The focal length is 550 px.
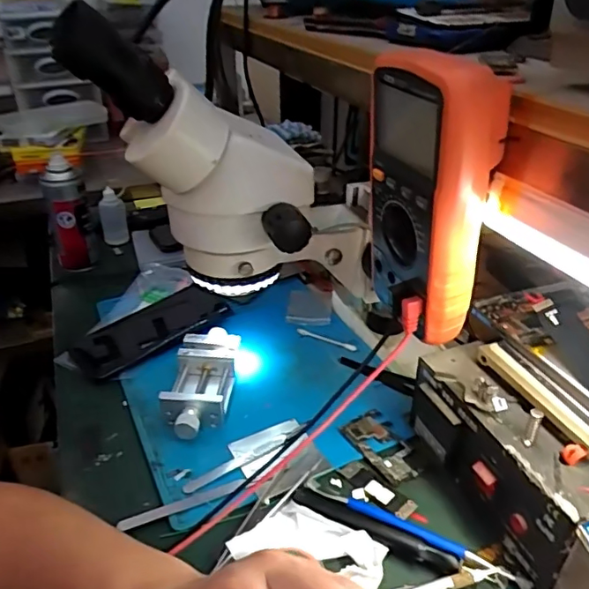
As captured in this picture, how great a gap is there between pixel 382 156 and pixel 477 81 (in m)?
0.098

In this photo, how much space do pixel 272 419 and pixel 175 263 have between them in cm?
28.3

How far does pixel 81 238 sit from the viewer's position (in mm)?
701

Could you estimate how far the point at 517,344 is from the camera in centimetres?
41.3

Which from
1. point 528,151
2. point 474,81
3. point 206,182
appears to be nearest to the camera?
point 474,81

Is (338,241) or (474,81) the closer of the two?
(474,81)

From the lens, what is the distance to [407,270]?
0.364 m

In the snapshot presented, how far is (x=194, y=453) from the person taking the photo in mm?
463

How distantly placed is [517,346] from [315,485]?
19.0 centimetres

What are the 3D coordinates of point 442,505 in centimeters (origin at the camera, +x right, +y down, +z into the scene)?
(11.6, 16.6, 42.8)

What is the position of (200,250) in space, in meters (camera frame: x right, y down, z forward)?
(-0.077, -0.036, 0.448)

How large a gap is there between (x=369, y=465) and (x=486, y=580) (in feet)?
0.396

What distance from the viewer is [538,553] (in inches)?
13.77

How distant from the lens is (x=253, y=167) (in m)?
0.396

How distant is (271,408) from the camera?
51.0cm

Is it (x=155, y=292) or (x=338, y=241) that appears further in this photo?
(x=155, y=292)

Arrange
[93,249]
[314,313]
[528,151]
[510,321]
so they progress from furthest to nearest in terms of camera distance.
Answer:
[93,249] → [314,313] → [510,321] → [528,151]

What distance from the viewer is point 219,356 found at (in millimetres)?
532

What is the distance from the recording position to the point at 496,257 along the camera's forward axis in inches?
27.90

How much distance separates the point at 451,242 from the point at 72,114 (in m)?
0.850

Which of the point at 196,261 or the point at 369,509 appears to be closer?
the point at 369,509

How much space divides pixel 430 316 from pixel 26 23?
3.146 feet

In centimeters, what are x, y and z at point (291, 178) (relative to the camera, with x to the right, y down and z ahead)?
(-0.2, -8.8, 41.4)
